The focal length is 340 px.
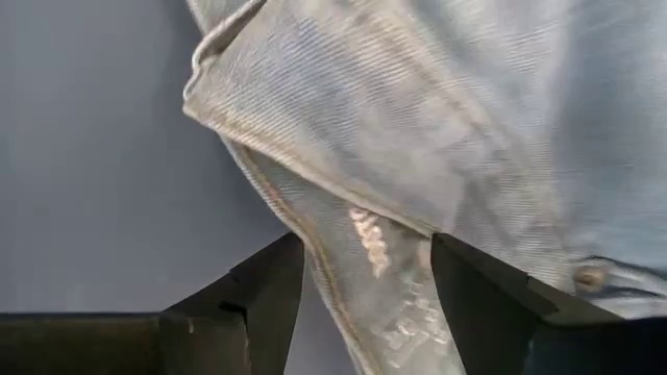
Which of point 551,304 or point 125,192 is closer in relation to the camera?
point 551,304

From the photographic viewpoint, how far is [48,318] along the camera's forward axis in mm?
34

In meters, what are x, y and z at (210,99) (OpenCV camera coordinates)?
(-0.033, -0.024, 0.090)

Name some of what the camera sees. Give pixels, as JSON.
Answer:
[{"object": "waistband", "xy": [364, 245]}]

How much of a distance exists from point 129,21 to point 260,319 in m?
0.078

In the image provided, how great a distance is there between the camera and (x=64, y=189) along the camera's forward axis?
8.9 centimetres

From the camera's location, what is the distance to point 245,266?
0.077m

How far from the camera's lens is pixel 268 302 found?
2.70 inches

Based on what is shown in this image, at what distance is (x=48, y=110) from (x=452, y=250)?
0.357 feet

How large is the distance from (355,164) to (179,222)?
58 millimetres

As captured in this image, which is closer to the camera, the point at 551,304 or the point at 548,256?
the point at 551,304

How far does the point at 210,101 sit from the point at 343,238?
0.198 ft

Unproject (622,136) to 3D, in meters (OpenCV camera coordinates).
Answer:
(0.111, -0.020, 0.128)

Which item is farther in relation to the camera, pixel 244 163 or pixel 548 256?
pixel 548 256

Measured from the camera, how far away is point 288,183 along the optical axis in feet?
0.348

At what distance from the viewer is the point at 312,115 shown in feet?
0.328

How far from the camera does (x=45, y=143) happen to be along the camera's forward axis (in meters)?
0.084

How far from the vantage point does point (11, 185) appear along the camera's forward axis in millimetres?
85
